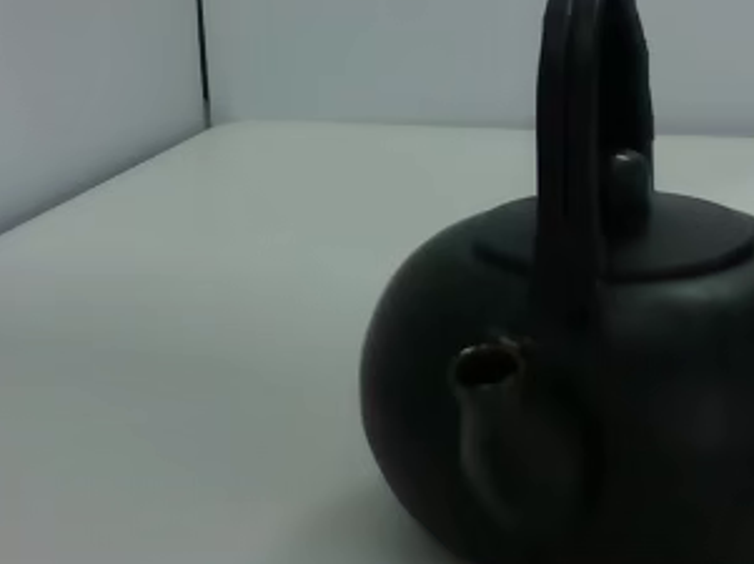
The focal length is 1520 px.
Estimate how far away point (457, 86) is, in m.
0.918
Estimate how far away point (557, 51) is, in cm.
36.7
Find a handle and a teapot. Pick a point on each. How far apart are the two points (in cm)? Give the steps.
Handle: pixel (597, 124), depth ≈ 36.9 cm
Teapot: pixel (619, 377), depth ≈ 35.7 cm
Difference across the image ≈ 6.0 cm
Depth difference = 36.9 − 35.7 = 1.2 cm
Total distance = √(difference across the image² + depth difference²) = √(6.0² + 1.2²) = 6.1 cm
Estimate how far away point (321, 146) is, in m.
0.902
